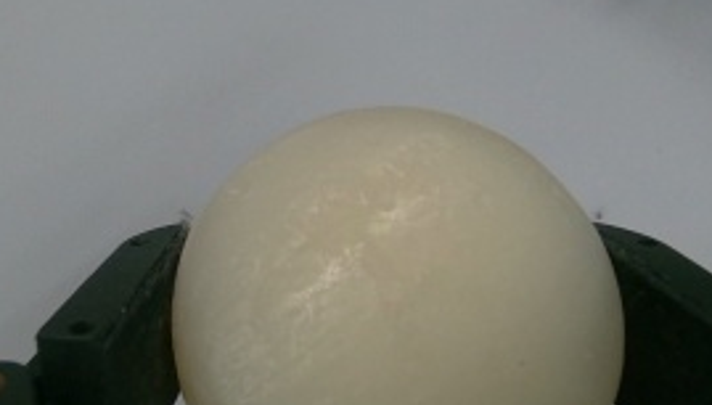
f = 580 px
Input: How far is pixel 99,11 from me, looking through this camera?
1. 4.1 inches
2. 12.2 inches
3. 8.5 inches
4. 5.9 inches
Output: 3.
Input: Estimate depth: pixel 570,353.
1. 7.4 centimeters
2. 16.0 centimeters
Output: 1.
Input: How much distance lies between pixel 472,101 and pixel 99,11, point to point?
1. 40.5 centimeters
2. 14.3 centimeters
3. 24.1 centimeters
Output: 2.
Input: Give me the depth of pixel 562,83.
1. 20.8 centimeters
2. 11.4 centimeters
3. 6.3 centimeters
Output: 1.
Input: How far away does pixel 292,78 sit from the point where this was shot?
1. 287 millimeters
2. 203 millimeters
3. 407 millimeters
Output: 2.
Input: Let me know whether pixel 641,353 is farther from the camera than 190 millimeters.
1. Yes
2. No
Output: 2.
